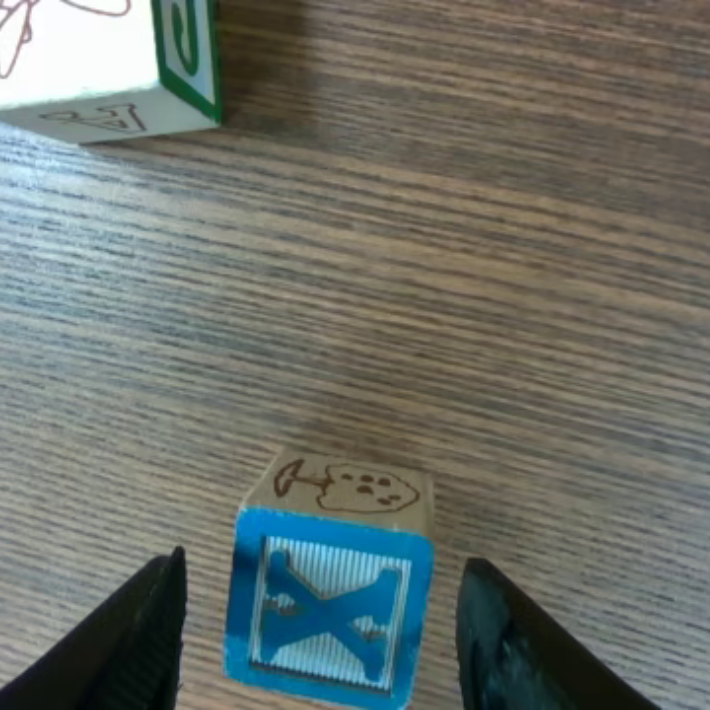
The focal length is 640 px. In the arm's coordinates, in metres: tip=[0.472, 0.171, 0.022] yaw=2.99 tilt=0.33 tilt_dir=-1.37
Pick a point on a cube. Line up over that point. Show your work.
Cube: at (334, 523)
Where the gripper would land: (320, 587)
Gap right in the picture ≈ 0.003 m
Gap up in the picture ≈ 0.014 m
Picture right, in the arm's axes = (cos(yaw), sin(yaw)) = (cos(2.99), sin(2.99)) = (-0.989, 0.151)
Picture up, in the arm's axes = (-sin(yaw), cos(yaw)) = (-0.151, -0.989)
Move = gap right × picture right + gap up × picture up = 0.003 × (-0.989, 0.151) + 0.014 × (-0.151, -0.989) = (-0.005, -0.013) m
Target = tip + move = (0.472, 0.171) + (-0.005, -0.013) = (0.467, 0.158) m
Distance to move = √((-0.005)² + (-0.013)²) = 0.014 m
Lined up before the move (within 0.02 m)? 0.014 < 0.02, so yes
